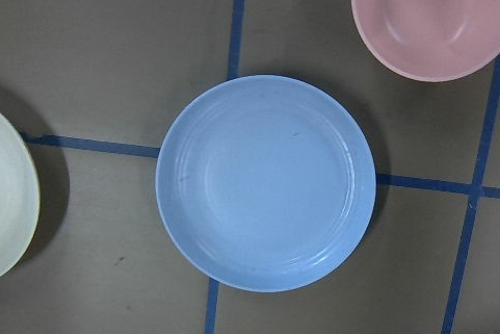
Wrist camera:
From the viewpoint of this photo, the pink plate at column 439, row 6 is 42 centimeters away.
The true width of the blue plate at column 265, row 173 is 20 centimeters.
From the look of it, the blue plate at column 265, row 173 is 46 centimeters from the camera.
